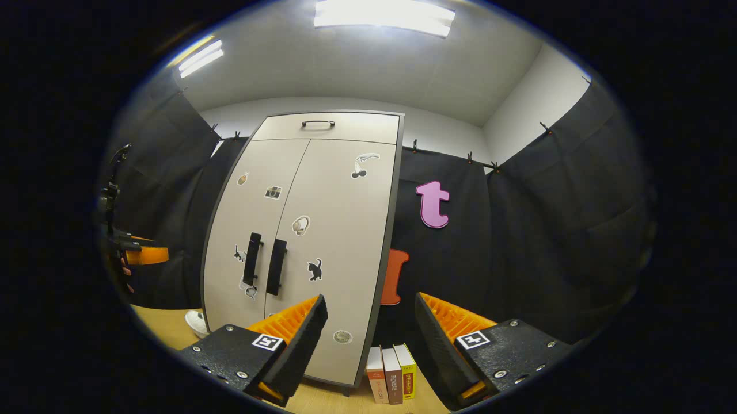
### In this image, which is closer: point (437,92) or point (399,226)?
point (399,226)

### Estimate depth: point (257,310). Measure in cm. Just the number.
34.0

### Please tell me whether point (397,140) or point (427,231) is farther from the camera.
point (427,231)

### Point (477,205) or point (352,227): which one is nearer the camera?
point (352,227)

